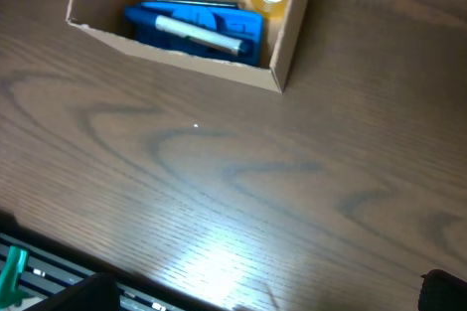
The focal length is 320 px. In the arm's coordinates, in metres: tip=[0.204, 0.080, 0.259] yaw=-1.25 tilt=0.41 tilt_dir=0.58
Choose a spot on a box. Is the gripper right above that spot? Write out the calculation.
Box: pixel (94, 15)
Where the gripper would land: (292, 199)
Gap right in the picture ~ -0.188 m
Gap up in the picture ~ 0.180 m
Picture right, in the arm's axes = (cos(yaw), sin(yaw)) = (cos(-1.25), sin(-1.25)) = (0.315, -0.949)
Picture up, in the arm's axes = (-sin(yaw), cos(yaw)) = (0.949, 0.315)
Move = gap right * picture right + gap up * picture up = -0.188 * (0.315, -0.949) + 0.180 * (0.949, 0.315) = (0.112, 0.235) m
Goal = tip + move = (0.204, 0.080) + (0.112, 0.235) = (0.316, 0.315) m
Length of the move = sqrt(0.112**2 + 0.235**2) = 0.260 m
Lined up (within 0.02 m)? 0.260 >= 0.02, so no
